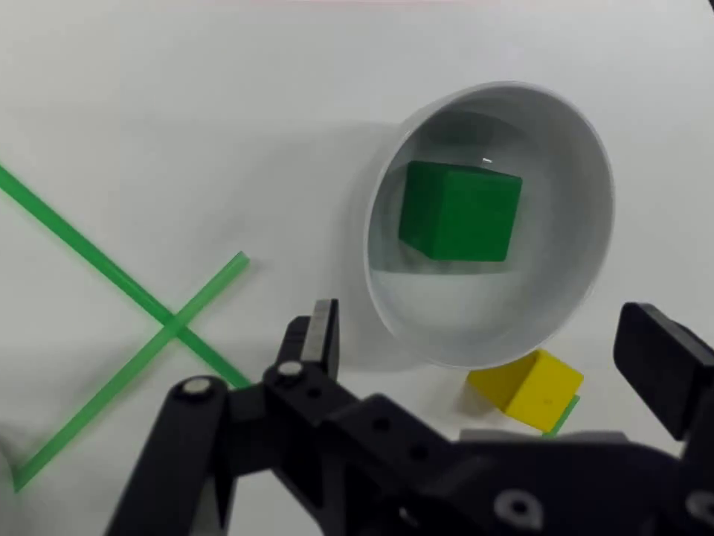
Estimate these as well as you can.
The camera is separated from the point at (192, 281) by 30.2 cm.
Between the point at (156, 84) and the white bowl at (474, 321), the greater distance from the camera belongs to the white bowl at (474, 321).
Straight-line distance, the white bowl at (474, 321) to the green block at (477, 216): 9.0 cm.
